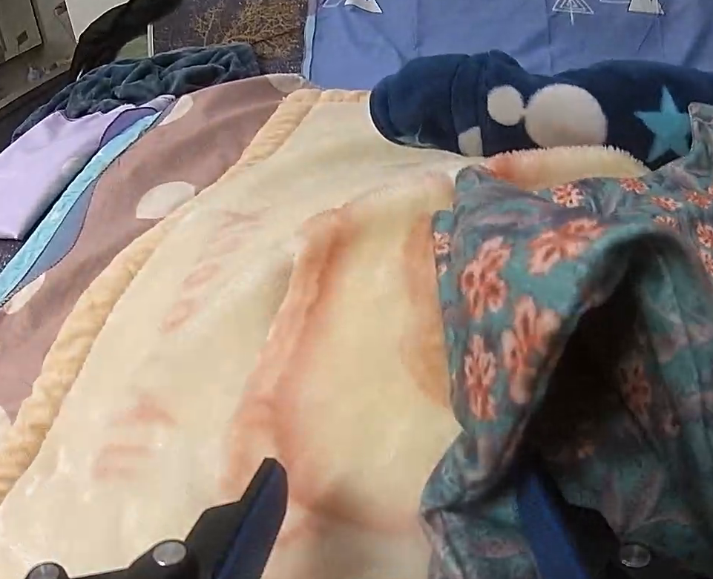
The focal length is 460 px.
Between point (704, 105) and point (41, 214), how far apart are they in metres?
0.693

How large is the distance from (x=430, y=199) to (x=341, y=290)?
0.244 feet

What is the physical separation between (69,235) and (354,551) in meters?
0.475

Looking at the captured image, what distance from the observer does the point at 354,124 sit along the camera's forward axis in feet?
1.617

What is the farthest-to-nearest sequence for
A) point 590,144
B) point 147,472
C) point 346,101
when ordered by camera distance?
1. point 346,101
2. point 590,144
3. point 147,472

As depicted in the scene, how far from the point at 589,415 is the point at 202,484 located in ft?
0.430

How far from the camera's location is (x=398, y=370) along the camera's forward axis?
0.540ft

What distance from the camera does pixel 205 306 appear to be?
0.762ft

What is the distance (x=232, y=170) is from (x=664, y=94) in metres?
0.409

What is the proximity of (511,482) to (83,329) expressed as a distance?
0.950 ft

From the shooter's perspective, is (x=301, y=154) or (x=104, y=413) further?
(x=301, y=154)

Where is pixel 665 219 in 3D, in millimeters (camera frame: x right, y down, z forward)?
(157, -42, 195)

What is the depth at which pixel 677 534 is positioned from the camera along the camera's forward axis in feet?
0.285

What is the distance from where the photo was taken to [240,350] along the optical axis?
0.197m

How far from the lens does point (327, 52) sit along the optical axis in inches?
33.45

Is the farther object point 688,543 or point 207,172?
point 207,172

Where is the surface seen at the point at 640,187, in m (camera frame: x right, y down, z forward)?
(0.158, -0.063, 0.217)

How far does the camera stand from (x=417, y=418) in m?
0.146

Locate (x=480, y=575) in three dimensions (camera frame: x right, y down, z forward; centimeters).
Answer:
(2.9, 6.9, 9.2)

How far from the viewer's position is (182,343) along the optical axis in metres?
0.215

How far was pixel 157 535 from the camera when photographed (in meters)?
0.131

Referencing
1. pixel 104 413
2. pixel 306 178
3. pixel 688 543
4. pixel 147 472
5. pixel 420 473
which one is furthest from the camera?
pixel 306 178

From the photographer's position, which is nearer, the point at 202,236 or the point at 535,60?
the point at 202,236
